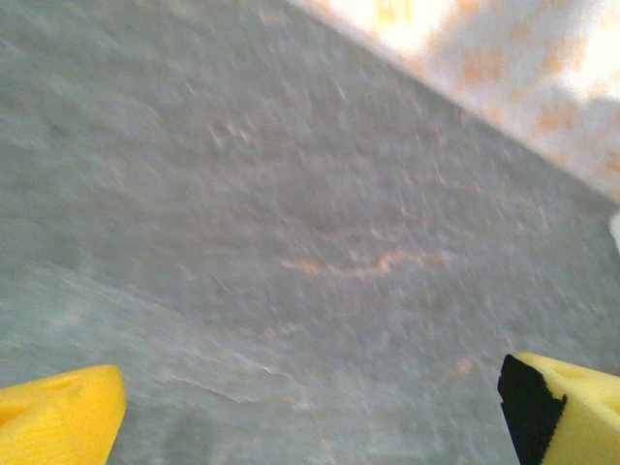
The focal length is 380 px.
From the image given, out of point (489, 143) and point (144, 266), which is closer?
point (144, 266)

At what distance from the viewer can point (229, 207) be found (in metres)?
0.29

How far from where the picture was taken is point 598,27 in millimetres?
433

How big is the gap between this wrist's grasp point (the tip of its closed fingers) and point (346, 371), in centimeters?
20.1

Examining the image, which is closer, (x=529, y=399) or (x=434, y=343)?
(x=529, y=399)

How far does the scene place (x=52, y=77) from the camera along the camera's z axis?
10.83 inches

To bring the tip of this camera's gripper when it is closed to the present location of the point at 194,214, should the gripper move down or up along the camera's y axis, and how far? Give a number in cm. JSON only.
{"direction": "up", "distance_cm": 4.9}

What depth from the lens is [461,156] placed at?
458mm

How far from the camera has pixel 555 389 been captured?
0.07 metres

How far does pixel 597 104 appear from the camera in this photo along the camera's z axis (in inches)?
19.95

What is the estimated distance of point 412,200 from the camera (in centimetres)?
38.8

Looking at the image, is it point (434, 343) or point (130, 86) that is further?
point (434, 343)

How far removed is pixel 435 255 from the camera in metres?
0.37

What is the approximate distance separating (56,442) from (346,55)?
1.485ft

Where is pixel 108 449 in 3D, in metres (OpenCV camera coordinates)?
(-0.047, 0.051, 0.090)

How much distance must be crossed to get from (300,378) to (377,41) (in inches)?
16.55

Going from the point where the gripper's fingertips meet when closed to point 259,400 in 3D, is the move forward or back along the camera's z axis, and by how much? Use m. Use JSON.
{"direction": "forward", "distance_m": 0.153}

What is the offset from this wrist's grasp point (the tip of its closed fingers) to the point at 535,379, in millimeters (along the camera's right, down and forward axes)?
(47, -4, -14)

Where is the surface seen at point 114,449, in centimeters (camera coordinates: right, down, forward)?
(-10.3, 11.8, 20.5)

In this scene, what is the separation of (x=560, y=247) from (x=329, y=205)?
1.076ft

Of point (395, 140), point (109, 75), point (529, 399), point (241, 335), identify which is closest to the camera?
point (529, 399)

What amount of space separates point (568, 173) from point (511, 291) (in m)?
0.28

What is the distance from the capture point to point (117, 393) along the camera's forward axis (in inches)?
3.68

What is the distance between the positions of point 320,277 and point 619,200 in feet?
1.88

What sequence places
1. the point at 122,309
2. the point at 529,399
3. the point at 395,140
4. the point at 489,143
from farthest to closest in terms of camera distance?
the point at 489,143 > the point at 395,140 > the point at 122,309 > the point at 529,399

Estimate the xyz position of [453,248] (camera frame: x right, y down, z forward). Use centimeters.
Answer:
(15.1, 1.5, 38.5)

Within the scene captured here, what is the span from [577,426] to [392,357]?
0.803ft
